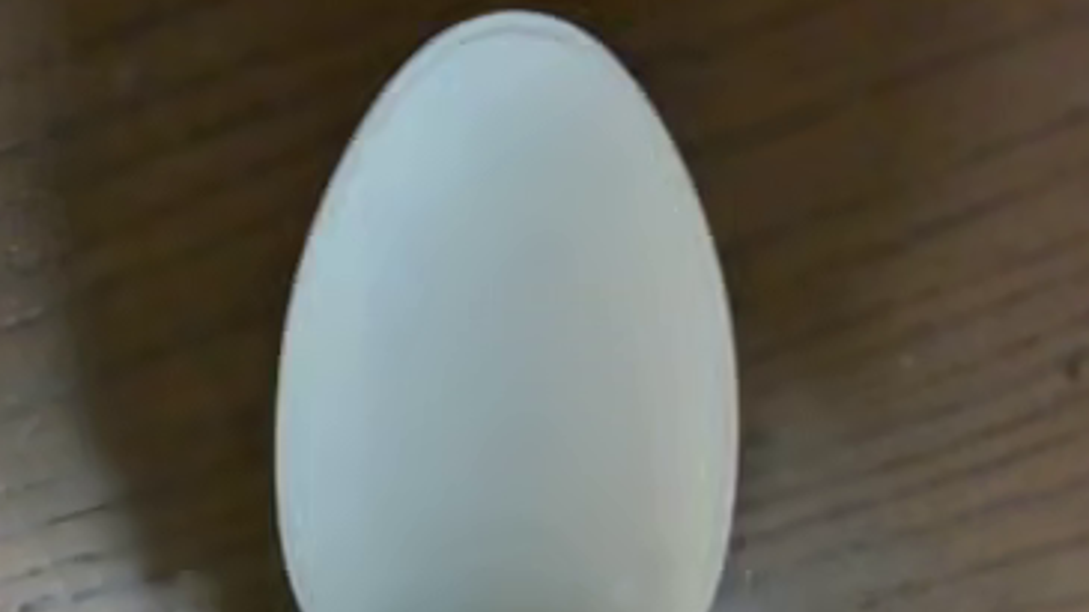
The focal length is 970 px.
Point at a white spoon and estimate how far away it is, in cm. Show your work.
Location: (511, 383)
Opposite edges: (275, 494), (735, 494)
Apparent size = 735 - 275 = 460 px
Physical size: about 3.8 cm
Depth = focal length * physical size / apparent size = 970 * 3.8 / 460 = 8.0 cm
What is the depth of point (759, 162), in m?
0.072
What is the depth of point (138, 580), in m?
0.088
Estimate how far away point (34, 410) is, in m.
0.081
